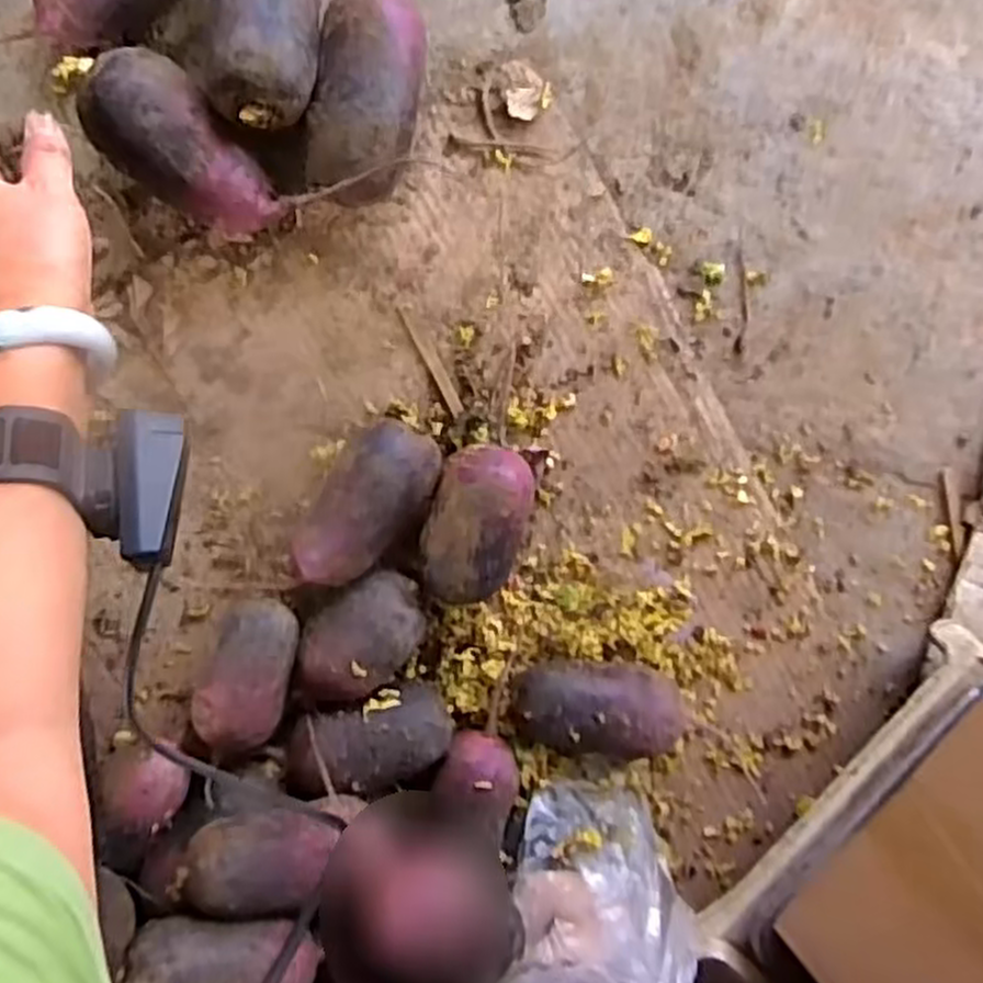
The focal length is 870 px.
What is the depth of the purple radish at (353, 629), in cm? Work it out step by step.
Edge pixels: (361, 579), (361, 701)
Physical size: about 7.6 cm
Size in the image = 701 - 579 = 122 px
Depth = focal length * physical size / size in the image = 870 * 7.6 / 122 = 54.2 cm
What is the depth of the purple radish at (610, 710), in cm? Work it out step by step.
Edge pixels: (510, 707), (688, 717)
Physical size: about 11.7 cm
Size in the image = sqrt((688 - 510)^2 + (717 - 707)^2) = 178 px
Depth = focal length * physical size / size in the image = 870 * 11.7 / 178 = 57.2 cm
